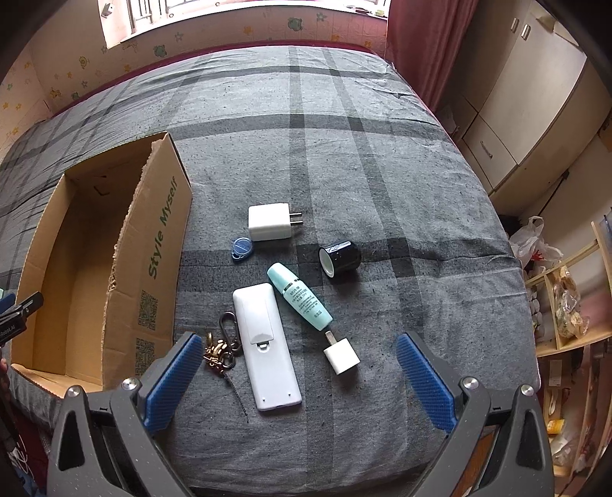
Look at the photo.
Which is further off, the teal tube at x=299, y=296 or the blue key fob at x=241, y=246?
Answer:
blue key fob
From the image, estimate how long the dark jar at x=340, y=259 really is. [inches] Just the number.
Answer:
1.9
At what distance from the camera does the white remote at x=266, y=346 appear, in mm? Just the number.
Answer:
225
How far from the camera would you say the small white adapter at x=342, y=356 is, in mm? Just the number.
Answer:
217
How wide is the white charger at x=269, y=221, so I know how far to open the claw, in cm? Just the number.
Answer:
4.7
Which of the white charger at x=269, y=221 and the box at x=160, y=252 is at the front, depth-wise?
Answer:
box
